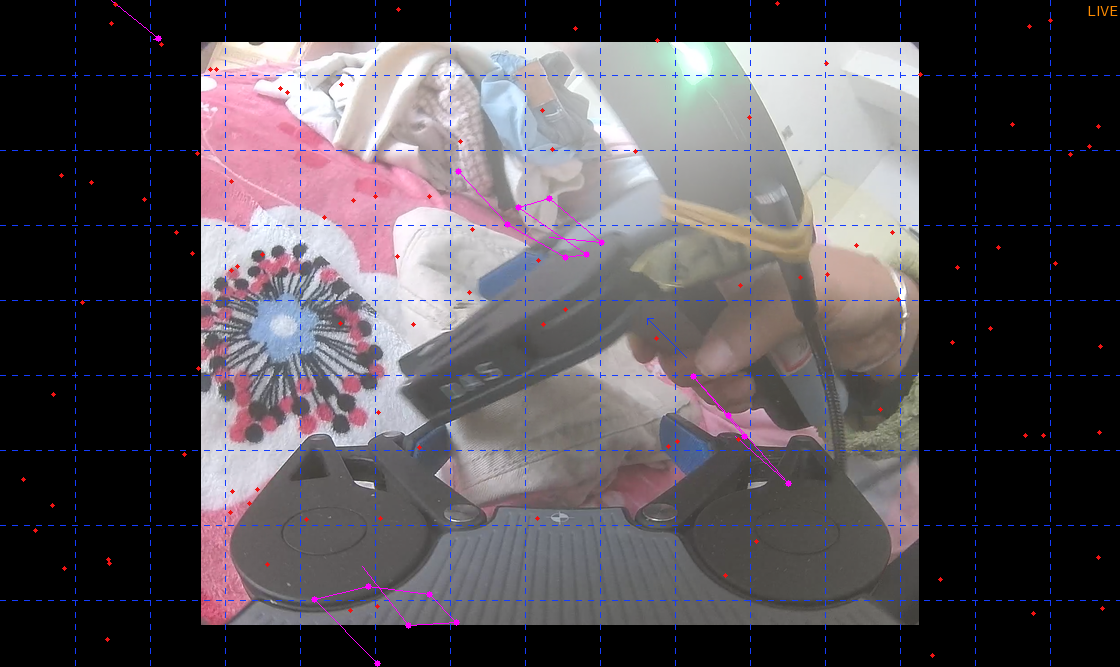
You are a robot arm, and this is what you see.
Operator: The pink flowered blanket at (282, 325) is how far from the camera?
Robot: about 13.8 cm
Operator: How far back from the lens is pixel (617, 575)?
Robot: about 4.3 cm
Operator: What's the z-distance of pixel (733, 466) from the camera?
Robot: about 7.2 cm
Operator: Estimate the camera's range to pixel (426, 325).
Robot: about 17.2 cm
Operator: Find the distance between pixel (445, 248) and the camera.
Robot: about 21.8 cm
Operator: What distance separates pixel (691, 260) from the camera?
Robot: about 7.6 cm
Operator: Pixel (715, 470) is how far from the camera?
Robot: about 7.2 cm
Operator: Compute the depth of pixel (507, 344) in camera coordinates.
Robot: about 9.0 cm
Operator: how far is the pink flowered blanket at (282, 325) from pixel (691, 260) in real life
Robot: about 19.6 cm
